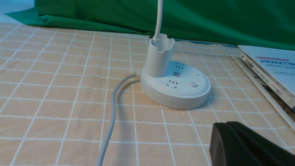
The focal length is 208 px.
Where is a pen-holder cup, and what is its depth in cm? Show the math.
Location: (159, 55)
Edge pixels: (154, 77), (163, 34)
Span in pixels = √((163 - 154)² + (77 - 34)²) = 44 px
Real span ≈ 7.6 cm
Depth = focal length × real span / span in pixels = 208 × 7.6 / 44 = 35.9 cm
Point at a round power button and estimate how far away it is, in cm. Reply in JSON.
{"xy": [192, 84], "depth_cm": 36.5}
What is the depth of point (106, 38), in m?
0.563
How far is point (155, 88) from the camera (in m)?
0.350
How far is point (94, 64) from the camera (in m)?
0.442
